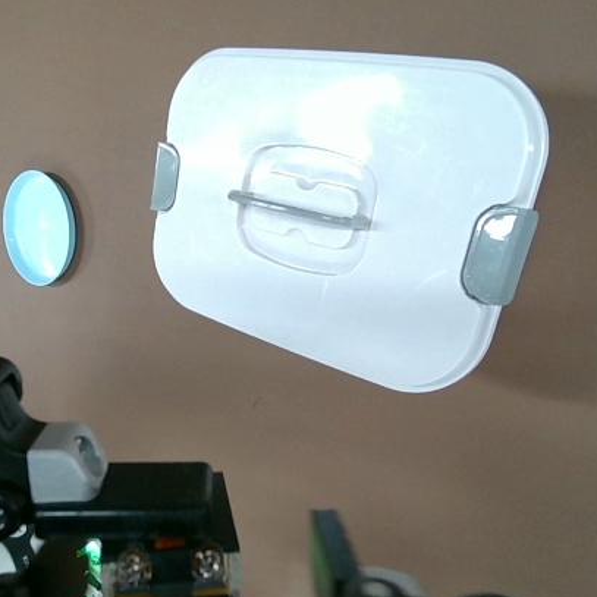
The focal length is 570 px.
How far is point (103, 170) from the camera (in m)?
0.827
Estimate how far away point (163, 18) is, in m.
0.717
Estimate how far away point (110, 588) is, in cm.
11.1
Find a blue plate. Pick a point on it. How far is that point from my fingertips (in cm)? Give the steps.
Where the fingertips would meet: at (197, 533), depth ≈ 16.4 cm
Blue plate: at (41, 229), depth ≈ 92.4 cm
Ahead = object depth − fingertip depth = 92.4 − 16.4 = 76.0 cm
Right of the fingertips ≈ -30.4 cm
Down from the fingertips ≈ -21.8 cm
Total distance = √(ahead² + right² + down²) = √(76.0² + (-30.4)² + (-21.8)²) = 84.7 cm
